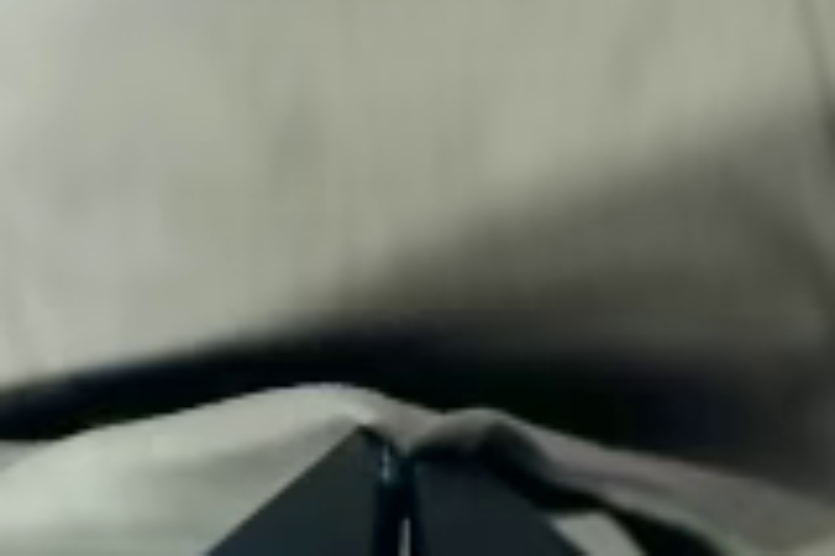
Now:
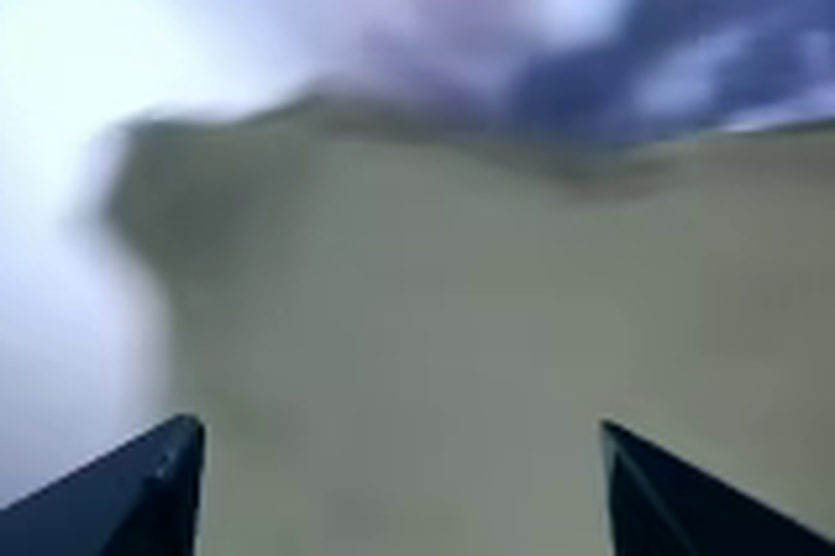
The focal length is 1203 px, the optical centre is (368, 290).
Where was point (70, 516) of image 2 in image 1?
on the gripper
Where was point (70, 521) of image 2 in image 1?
on the gripper
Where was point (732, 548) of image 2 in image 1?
on the gripper
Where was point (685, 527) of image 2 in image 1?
on the gripper
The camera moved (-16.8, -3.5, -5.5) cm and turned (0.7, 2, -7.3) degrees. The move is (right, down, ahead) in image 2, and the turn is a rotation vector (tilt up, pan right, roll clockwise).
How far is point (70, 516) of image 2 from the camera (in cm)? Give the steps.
Same point in image 1: it moves with the camera, so can't triangulate
Depth by eye ≈ 12.9 cm
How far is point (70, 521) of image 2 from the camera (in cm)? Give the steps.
Same point in image 1: it moves with the camera, so can't triangulate
Depth by eye ≈ 12.7 cm
